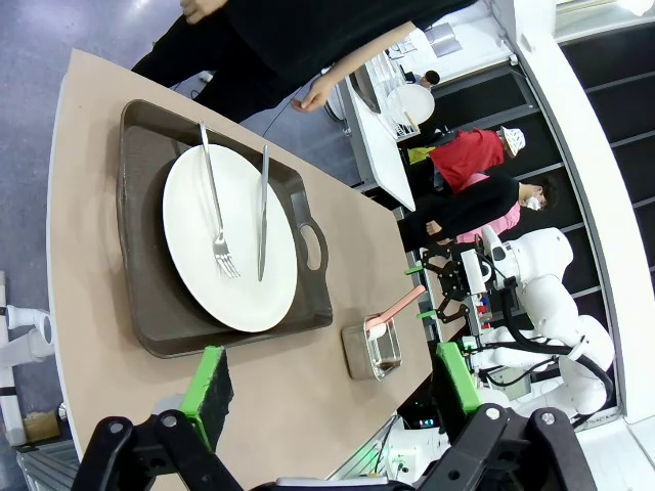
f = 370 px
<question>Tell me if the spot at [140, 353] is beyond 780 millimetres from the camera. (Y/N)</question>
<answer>N</answer>
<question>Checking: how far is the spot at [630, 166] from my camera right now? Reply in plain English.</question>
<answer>The depth of the spot at [630, 166] is 3140 millimetres.</answer>
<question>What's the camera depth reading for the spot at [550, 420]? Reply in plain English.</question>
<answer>The estimated depth of the spot at [550, 420] from the camera is 86 millimetres.</answer>
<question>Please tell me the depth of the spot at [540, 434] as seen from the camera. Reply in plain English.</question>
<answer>The z-distance from the camera to the spot at [540, 434] is 82 millimetres.</answer>
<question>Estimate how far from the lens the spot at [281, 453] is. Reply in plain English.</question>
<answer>From the viewpoint of this photo, the spot at [281, 453] is 448 millimetres away.</answer>
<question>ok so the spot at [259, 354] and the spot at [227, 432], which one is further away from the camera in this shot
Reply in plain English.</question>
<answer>Of the two, the spot at [259, 354] and the spot at [227, 432], the farther is the spot at [259, 354].</answer>
